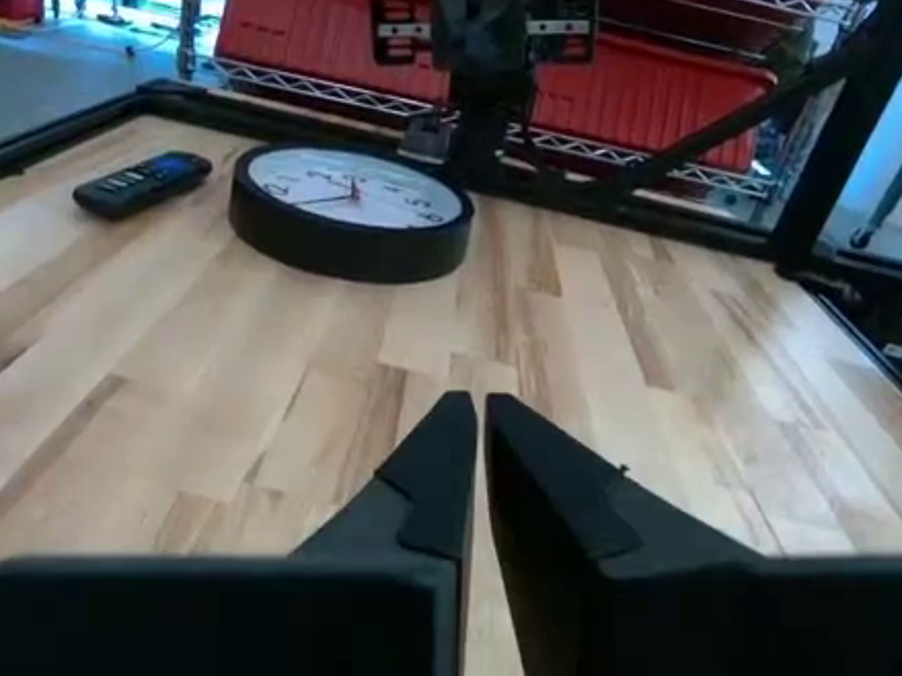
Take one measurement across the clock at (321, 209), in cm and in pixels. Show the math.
Actual size ≈ 20.7 cm
Edge pixels: (230, 195), (470, 233)
Apparent size = √((470 - 230)² + (233 - 195)²) = 243 px
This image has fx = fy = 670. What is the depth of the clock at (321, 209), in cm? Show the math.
Distance from the camera = focal length × actual size / apparent size = 670 × 20.7 / 243 = 57.1 cm
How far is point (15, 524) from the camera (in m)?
0.267
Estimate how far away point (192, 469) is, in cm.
31.6
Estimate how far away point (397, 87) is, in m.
0.929
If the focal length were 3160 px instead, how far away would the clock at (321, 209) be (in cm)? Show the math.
Distance from the camera = focal length × actual size / apparent size = 3160 × 20.7 / 243 = 269.2 cm
